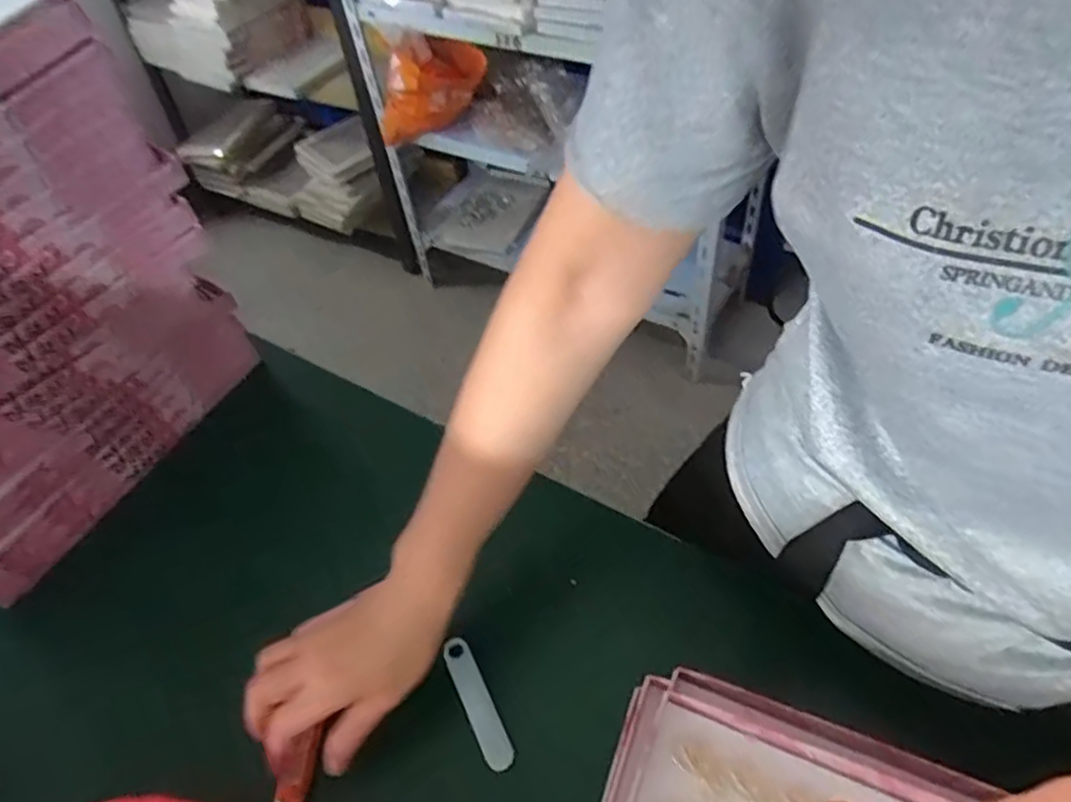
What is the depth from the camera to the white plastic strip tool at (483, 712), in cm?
44.2
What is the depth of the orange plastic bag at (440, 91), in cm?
144.1
